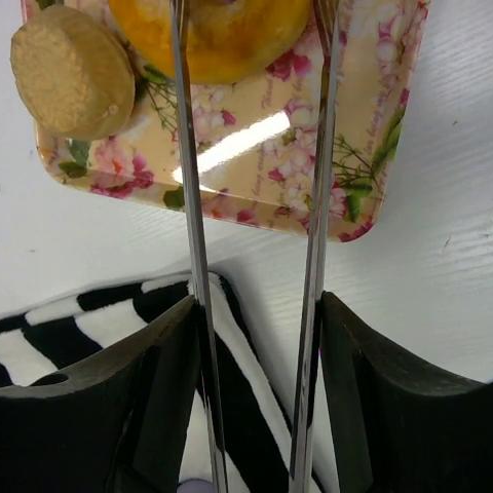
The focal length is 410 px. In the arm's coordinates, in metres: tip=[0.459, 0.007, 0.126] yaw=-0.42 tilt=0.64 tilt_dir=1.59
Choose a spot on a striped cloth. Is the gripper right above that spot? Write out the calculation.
Striped cloth: pixel (30, 344)
Going straight down, the gripper lands at: (315, 237)
Gap right in the picture ≈ -0.228 m
Gap up in the picture ≈ -0.101 m
Picture right, in the arm's axes = (cos(yaw), sin(yaw)) = (cos(-0.42), sin(-0.42)) = (0.913, -0.408)
Picture up, in the arm's axes = (-sin(yaw), cos(yaw)) = (0.408, 0.913)
Move = gap right × picture right + gap up × picture up = -0.228 × (0.913, -0.408) + (-0.101) × (0.408, 0.913) = (-0.249, 0.001) m
Target = tip + move = (0.459, 0.007) + (-0.249, 0.001) = (0.210, 0.008) m
Length of the move = √((-0.249)² + 0.001²) = 0.249 m
Lined up (within 0.02 m)? 0.249 ≥ 0.02, so no
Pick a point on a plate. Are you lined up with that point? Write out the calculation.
Plate: pixel (256, 123)
Going straight down, the gripper lands at: (315, 237)
Gap right in the picture ≈ -0.031 m
Gap up in the picture ≈ 0.063 m
Picture right, in the arm's axes = (cos(yaw), sin(yaw)) = (cos(-0.42), sin(-0.42)) = (0.913, -0.408)
Picture up, in the arm's axes = (-sin(yaw), cos(yaw)) = (0.408, 0.913)
Move = gap right × picture right + gap up × picture up = -0.031 × (0.913, -0.408) + 0.063 × (0.408, 0.913) = (-0.003, 0.070) m
Target = tip + move = (0.459, 0.007) + (-0.003, 0.070) = (0.456, 0.077) m
Length of the move = √((-0.003)² + 0.070²) = 0.070 m
Lined up (within 0.02 m)? 0.070 ≥ 0.02, so no
